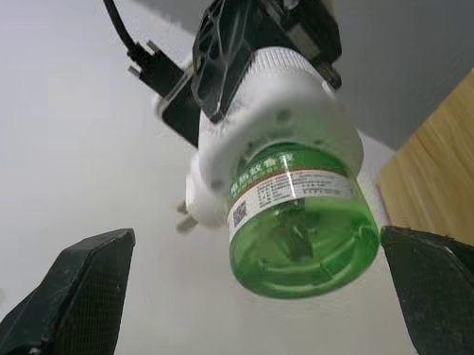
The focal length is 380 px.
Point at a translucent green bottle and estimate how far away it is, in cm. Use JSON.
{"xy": [303, 231], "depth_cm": 10.5}
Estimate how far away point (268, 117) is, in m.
0.11
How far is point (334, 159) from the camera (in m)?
0.11
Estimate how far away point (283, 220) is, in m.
0.10
